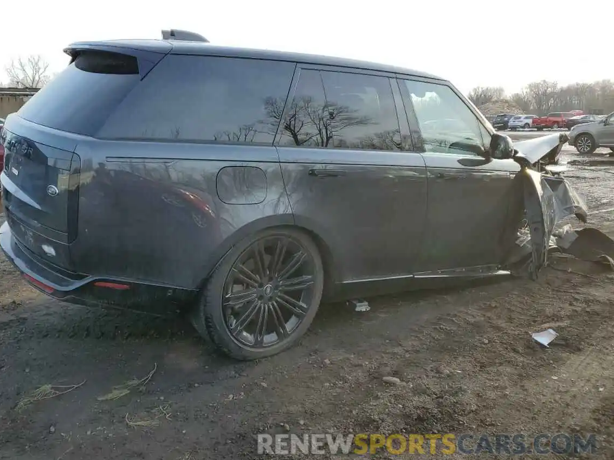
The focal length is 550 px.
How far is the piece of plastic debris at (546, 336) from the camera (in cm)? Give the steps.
Edges: (532, 332), (548, 347)
Physical span ≈ 14.6 cm
Span in pixels = √((548 − 532)² + (347 − 332)²) = 22 px
Distance = focal length × physical span ÷ span in pixels = 550 × 14.6 ÷ 22 = 365.0 cm
